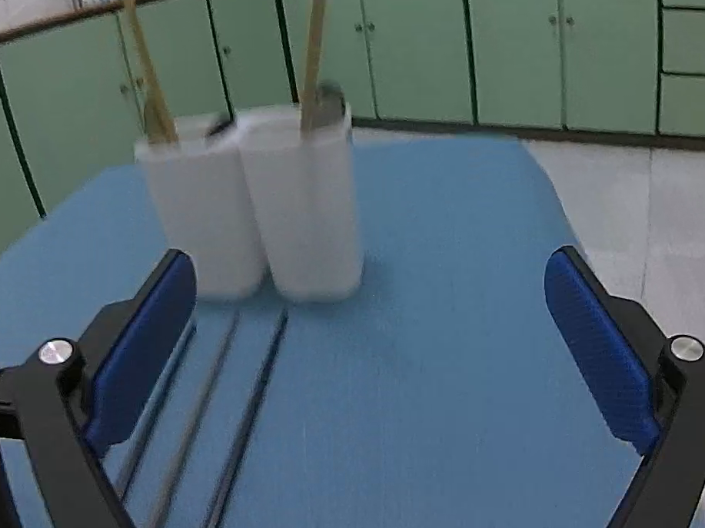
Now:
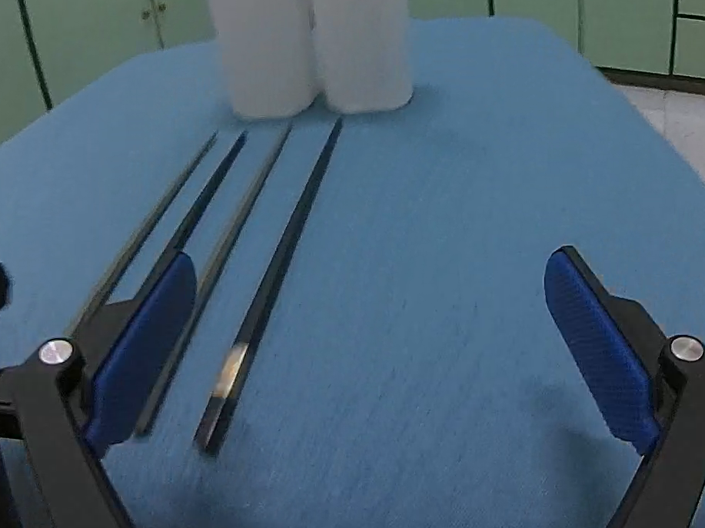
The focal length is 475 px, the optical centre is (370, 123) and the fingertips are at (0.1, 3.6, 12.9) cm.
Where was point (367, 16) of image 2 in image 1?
[308, 216]
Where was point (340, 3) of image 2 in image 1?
[280, 199]
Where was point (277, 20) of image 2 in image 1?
[218, 214]
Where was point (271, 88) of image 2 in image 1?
[219, 266]
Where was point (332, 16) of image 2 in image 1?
[273, 214]
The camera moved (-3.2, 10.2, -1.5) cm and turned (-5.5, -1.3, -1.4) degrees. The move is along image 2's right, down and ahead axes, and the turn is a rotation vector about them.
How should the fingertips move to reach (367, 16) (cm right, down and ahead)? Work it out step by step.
In image 1: (308, 216)
Lens distortion: small
Without the rotation = (308, 216) rotated by (5.5, 1.3, 1.4) degrees = (318, 168)
Shift in y = 168 - 16 = 152 px
Pixels from centre = 168 - 123 = 45 px
Depth = (focal length * move down - pixels from centre * move ahead) / shift = (475 * 10.2 - 45 * (-1.5)) / 152 = (4845 - (-67.5)) / 152 = 4912.5 / 152 = 32.3 cm
Right of the camera = (x - centre x) * depth / focal length = (367 - 370) * 32.3 / 475 = -0.2 cm
Down from the camera = (y - centre y) * depth / focal length = (16 - 123) * 32.3 / 475 = -7.3 cm
From the fingertips = (right, down, depth) - fingertips = (-0.2, -7.3, 32.3) - (0.1, 3.6, 12.9) = (-0.3, -10.9, 19.4) cm
Would closing now pinch that exact spot? no
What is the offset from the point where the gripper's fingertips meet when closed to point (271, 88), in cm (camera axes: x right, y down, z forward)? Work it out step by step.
In image 1: (219, 266)
Lens distortion: too large to triangulate
Depth ≈ 35.0 cm
Right of the camera = (x - centre x) * depth / focal length = (271 - 370) * 35.0 / 475 = -7.3 cm
Down from the camera = (y - centre y) * depth / focal length = (88 - 123) * 35.0 / 475 = -2.6 cm
From the fingertips = (right, down, depth) - fingertips = (-7.3, -2.6, 35.0) - (0.1, 3.6, 12.9) = (-7.4, -6.2, 22.1) cm
Would closing now pinch that exact spot? no
